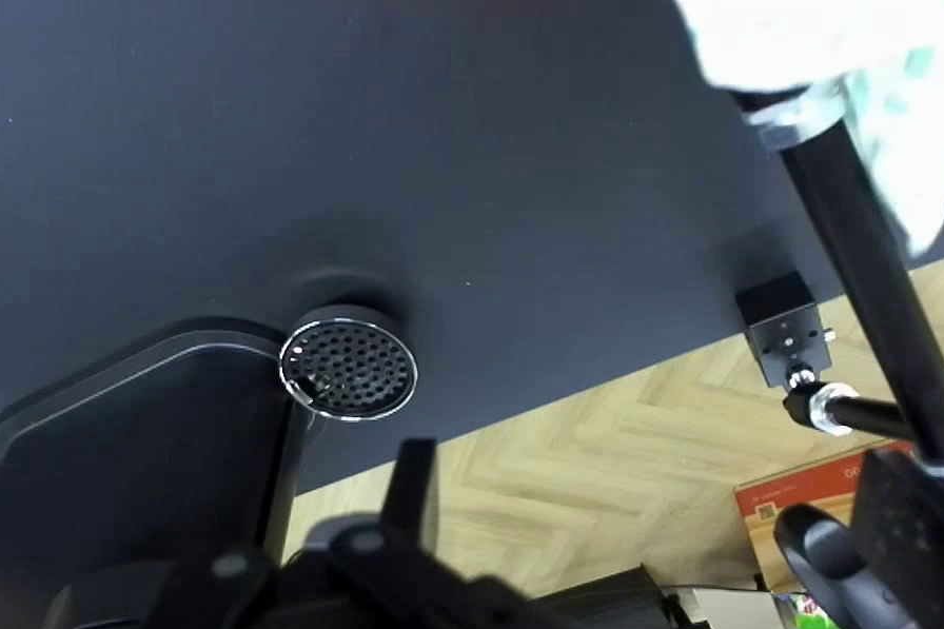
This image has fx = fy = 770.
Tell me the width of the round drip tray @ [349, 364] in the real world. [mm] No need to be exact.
89
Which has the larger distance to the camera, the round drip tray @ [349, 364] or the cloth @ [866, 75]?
round drip tray
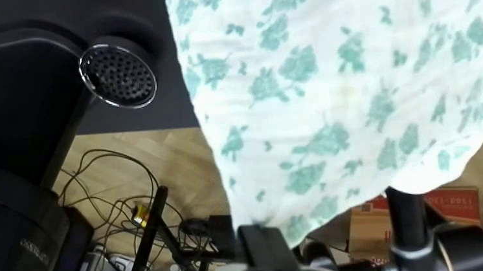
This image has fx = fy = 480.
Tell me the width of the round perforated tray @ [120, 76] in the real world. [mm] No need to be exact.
91
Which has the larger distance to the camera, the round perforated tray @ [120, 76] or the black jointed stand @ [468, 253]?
round perforated tray
